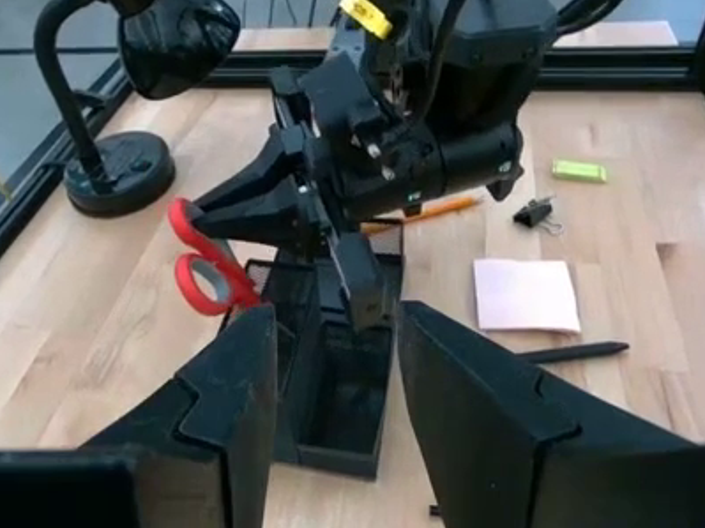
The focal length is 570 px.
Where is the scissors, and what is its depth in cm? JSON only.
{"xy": [212, 262], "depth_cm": 34.5}
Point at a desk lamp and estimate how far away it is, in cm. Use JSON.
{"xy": [177, 29], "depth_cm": 53.4}
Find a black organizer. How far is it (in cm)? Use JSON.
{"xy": [334, 359], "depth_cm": 45.2}
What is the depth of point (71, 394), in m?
0.467
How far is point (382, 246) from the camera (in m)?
0.511
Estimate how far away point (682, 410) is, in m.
0.385
